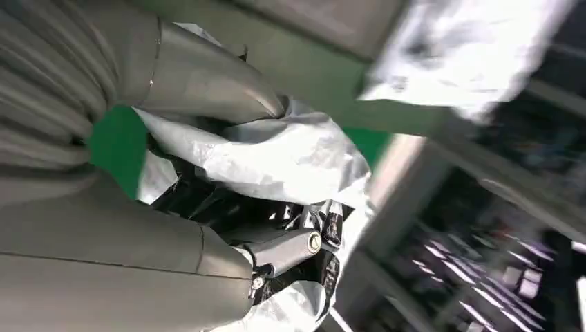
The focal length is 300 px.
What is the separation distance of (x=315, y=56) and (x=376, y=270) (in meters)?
2.735

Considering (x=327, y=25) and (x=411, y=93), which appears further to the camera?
(x=411, y=93)

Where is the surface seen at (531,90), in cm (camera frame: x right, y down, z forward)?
(159.5, -51.7, 198.5)

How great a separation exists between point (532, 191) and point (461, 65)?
2.064 m

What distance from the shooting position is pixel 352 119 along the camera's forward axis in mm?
444

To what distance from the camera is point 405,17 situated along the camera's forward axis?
35.4 centimetres

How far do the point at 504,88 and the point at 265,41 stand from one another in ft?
1.330

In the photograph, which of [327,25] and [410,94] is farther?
[410,94]

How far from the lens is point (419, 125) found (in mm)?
615

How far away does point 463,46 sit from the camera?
36.9 cm

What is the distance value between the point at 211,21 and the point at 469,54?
1.078ft

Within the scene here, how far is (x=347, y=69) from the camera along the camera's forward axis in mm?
371

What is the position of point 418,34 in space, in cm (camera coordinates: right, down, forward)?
(15.2, -16.4, 36.4)

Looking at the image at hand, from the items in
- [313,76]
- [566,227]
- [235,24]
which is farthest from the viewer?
[566,227]

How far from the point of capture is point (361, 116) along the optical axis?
456 millimetres

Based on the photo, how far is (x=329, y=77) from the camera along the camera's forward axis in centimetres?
36.0

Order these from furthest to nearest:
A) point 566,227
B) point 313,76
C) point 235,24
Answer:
point 566,227 → point 313,76 → point 235,24

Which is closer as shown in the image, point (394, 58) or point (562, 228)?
point (394, 58)

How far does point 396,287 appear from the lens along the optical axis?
8.554ft

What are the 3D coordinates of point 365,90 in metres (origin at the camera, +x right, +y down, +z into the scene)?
(0.099, -0.107, 0.412)

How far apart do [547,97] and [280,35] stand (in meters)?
2.362

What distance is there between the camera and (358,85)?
402mm

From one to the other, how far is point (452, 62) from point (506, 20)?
7.8cm
